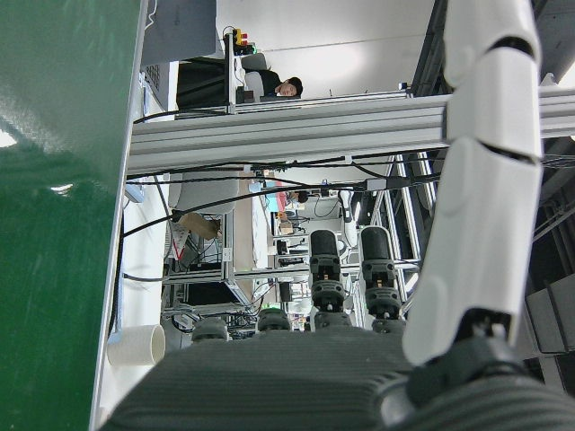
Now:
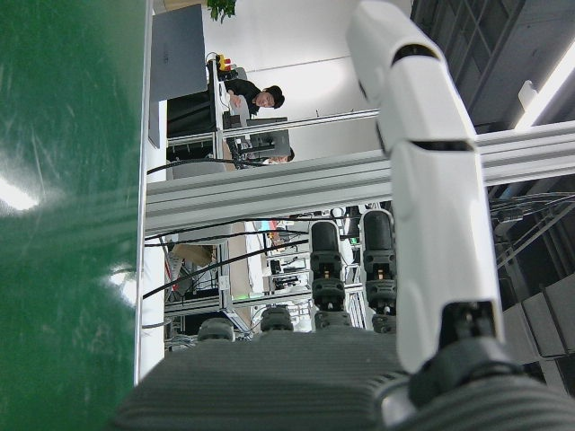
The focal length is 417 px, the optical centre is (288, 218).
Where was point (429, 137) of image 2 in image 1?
moved
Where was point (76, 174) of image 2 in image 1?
[61, 69]
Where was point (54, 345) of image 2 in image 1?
[28, 208]
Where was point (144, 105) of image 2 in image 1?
[140, 38]
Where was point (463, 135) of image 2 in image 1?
moved
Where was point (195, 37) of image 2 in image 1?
[208, 0]
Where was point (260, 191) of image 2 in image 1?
[251, 136]
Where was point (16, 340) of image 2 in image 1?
out of view
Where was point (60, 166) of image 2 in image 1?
[44, 56]
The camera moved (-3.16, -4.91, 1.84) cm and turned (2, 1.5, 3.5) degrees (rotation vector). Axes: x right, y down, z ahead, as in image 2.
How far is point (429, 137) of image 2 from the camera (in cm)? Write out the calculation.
In image 1: it moved, so can't triangulate
Estimated depth ≈ 8.7 cm
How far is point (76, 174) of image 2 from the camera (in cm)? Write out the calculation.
In image 1: (61, 69)
Lens distortion: small
With the camera's turn undone = (61, 69) rotated by (-2, -1.5, -3.5) degrees = (41, 98)
Shift in y = 98 - 174 = -76 px
Pixels from centre = 98 - 218 = -120 px
Depth = (focal length · move down - pixels from centre · move ahead) / shift = (417 · (-4.91) - (-120) · 1.84) / (-76) = (-2047.47 - (-220.8)) / (-76) = -1826.67 / (-76) = 24.0 cm
